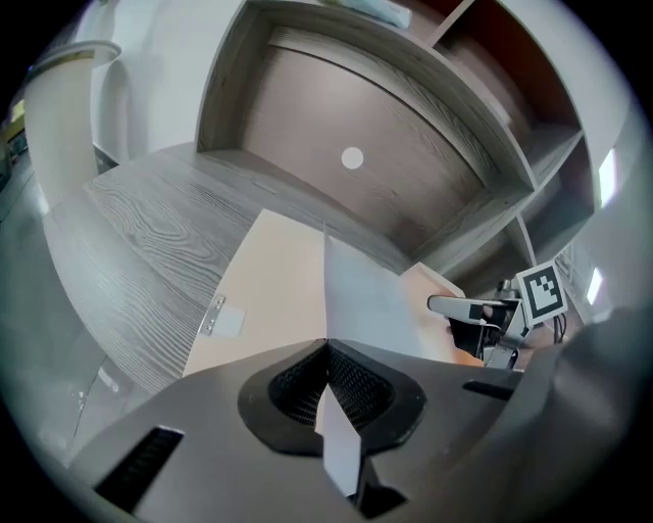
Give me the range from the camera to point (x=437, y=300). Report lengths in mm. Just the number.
200
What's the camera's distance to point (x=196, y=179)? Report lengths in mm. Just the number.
199
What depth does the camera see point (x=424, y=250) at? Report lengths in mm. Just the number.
385
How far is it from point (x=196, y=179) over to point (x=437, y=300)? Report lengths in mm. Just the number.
439
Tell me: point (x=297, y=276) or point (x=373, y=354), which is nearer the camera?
point (x=373, y=354)
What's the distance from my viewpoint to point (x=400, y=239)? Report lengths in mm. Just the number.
424
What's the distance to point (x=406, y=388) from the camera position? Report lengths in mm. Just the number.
46
